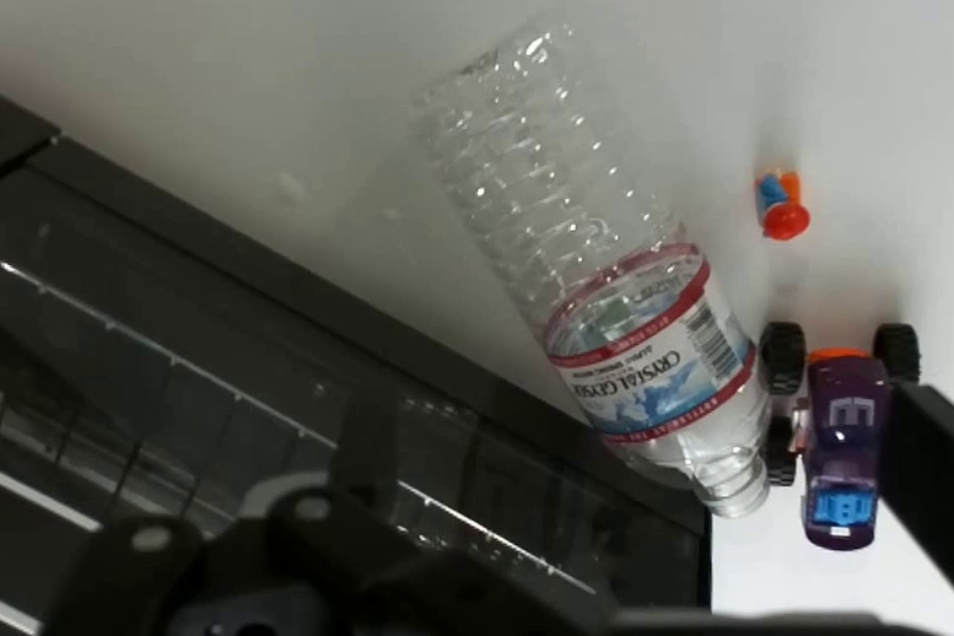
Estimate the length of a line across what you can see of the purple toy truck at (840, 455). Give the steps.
True size ≈ 7.3 cm
Opposite edges: (840, 349), (840, 549)
Size in pixels = 549 - 349 = 200 px
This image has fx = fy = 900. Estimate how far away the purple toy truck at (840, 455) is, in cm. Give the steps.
Depth = focal length * true size / size in pixels = 900 * 7.3 / 200 = 32.9 cm
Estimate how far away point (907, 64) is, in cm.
30.2
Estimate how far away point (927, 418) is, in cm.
14.4
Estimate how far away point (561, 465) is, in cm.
33.2
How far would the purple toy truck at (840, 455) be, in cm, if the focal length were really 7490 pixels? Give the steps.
Depth = focal length * true size / size in pixels = 7490 * 7.3 / 200 = 273.4 cm
